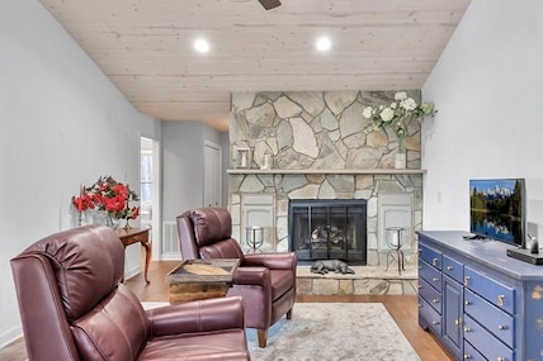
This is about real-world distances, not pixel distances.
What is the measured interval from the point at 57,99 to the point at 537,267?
4111mm

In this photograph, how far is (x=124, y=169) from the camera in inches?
216

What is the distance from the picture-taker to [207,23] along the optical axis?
13.1ft

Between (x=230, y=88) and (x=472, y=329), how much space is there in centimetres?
387

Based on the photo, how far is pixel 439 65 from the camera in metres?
4.38

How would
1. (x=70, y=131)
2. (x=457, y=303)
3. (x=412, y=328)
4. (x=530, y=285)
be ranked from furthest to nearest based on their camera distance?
(x=70, y=131) → (x=412, y=328) → (x=457, y=303) → (x=530, y=285)

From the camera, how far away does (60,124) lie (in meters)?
4.04

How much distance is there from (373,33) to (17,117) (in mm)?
3273

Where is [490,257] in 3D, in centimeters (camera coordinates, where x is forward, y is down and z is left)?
(223, 44, -123)

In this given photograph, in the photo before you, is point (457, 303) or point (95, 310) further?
point (457, 303)

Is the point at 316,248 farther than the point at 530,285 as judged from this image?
Yes

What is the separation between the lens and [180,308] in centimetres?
218

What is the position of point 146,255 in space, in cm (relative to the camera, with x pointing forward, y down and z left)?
(513, 94, 154)

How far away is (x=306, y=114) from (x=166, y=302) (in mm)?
2764

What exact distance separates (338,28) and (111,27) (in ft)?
7.27

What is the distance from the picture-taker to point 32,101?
3.63m

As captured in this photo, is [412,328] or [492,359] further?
[412,328]

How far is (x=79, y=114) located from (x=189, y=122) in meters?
2.38

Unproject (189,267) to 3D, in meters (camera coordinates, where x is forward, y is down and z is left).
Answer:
(2.74, 0.59, 0.54)

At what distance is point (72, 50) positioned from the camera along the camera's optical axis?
4290mm

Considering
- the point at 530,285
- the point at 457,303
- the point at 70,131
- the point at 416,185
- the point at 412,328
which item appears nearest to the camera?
the point at 530,285

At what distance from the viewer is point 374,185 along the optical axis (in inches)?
200

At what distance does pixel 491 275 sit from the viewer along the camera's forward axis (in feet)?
6.97
